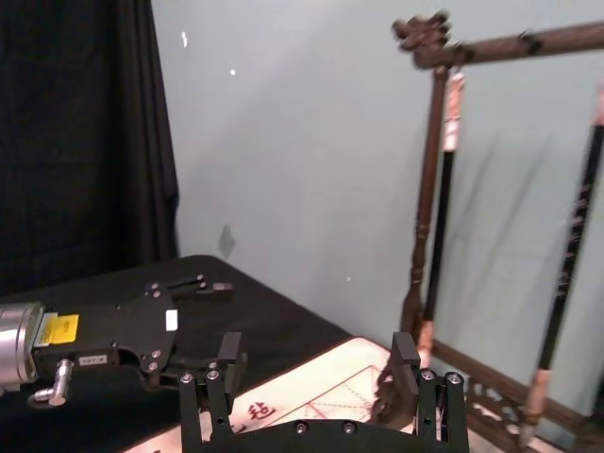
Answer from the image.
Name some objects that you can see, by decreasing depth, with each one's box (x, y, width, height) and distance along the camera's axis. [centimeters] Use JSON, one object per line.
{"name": "black curtain", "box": [0, 0, 177, 294], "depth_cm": 82.3}
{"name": "black calligraphy brush", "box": [417, 68, 48, 300], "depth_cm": 24.8}
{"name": "black calligraphy brush", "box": [518, 87, 86, 363], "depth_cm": 24.2}

